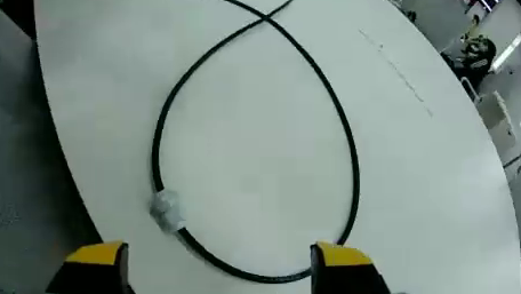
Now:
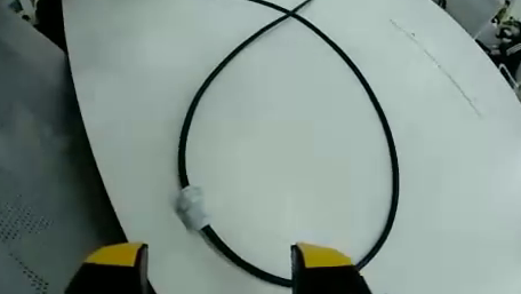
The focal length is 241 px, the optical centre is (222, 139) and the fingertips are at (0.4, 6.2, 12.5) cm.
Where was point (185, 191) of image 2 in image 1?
[161, 194]
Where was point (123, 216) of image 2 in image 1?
[97, 218]
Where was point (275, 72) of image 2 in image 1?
[249, 74]
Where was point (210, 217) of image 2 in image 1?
[186, 220]
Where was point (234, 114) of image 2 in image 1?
[207, 115]
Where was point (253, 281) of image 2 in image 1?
[232, 282]
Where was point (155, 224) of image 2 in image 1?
[131, 226]
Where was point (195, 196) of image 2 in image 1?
[172, 199]
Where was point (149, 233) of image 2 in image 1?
[124, 235]
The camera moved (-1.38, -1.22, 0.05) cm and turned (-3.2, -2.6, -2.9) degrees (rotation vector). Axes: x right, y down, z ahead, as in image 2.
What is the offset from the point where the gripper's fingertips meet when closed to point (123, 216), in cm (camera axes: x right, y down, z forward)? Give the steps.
In image 1: (97, 218)
Lens distortion: too large to triangulate
Depth by eye ≈ 17.8 cm
Right of the camera ≈ -8.1 cm
Down from the camera ≈ 6.3 cm
From the fingertips = (right, down, depth) - fingertips = (-8.1, 6.3, 17.8) - (0.4, 6.2, 12.5) = (-8.5, 0.1, 5.3) cm
Between the fingers? no
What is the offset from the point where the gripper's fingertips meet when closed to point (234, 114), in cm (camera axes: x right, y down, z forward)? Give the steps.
In image 1: (207, 115)
Lens distortion: small
Without the rotation = (207, 115) rotated by (3.2, 2.6, 2.9) degrees = (219, 101)
Parallax in x = 219 - 234 = -15 px
Pixels from centre = 219 - 222 = -3 px
Depth = (focal length × move right - pixels from centre × move ahead) / parallax = (241 × (-1.38) - (-3) × 0.05) / (-15) = (-332.58 - (-0.15)) / (-15) = -332.43 / (-15) = 22.2 cm
Right of the camera = (x - centre x) × depth / focal length = (234 - 222) × 22.2 / 241 = 1.1 cm
Down from the camera = (y - centre y) × depth / focal length = (114 - 139) × 22.2 / 241 = -2.3 cm
From the fingertips = (right, down, depth) - fingertips = (1.1, -2.3, 22.2) - (0.4, 6.2, 12.5) = (0.7, -8.5, 9.7) cm
Between the fingers? no
